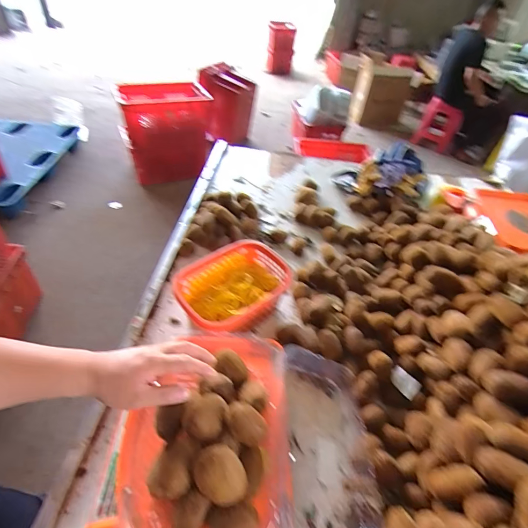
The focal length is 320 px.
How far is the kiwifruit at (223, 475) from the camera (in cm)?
37.3
